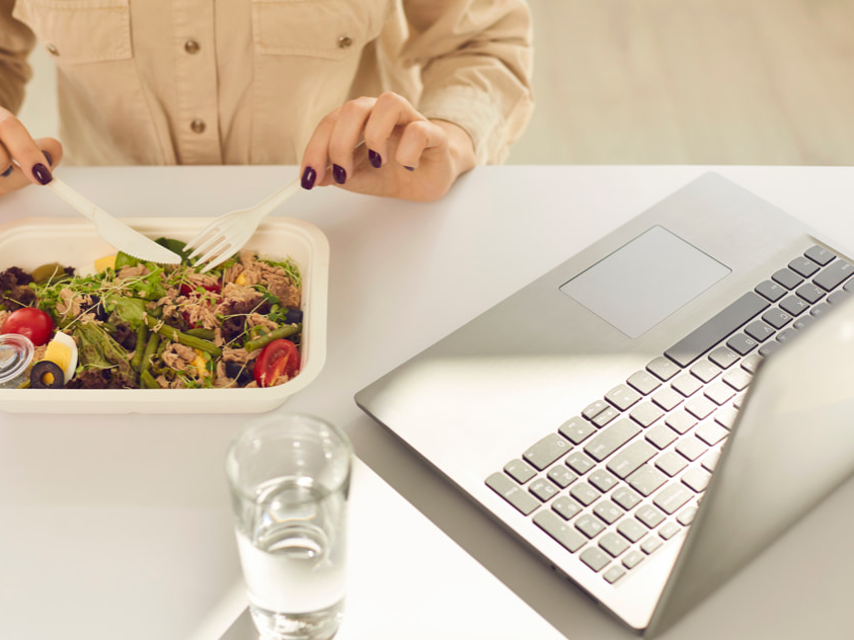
Say the depth of the keyboard key @ <717, 328>.
A. 130.6 cm B. 75.4 cm C. 226.0 cm D. 391.2 cm
=> B
Is the camera closer to the drinking glass @ <291, 523> than to the plastic lid on cup @ <1, 361>?
A. No B. Yes
=> B
I'd like to know the distance between the keyboard key @ <717, 328> and the white plastic fork @ <234, 229>.
A. 12.9 cm B. 8.3 cm C. 19.9 cm D. 30.7 cm
=> D
Let me check the distance from the salad container @ <87, 250> to the drinking glass @ <291, 523>.
A. 28.4 cm B. 51.1 cm C. 91.9 cm
=> A
i need the depth for the salad container @ <87, 250>
A. 82.9 cm B. 149.8 cm C. 45.9 cm D. 270.6 cm
=> A
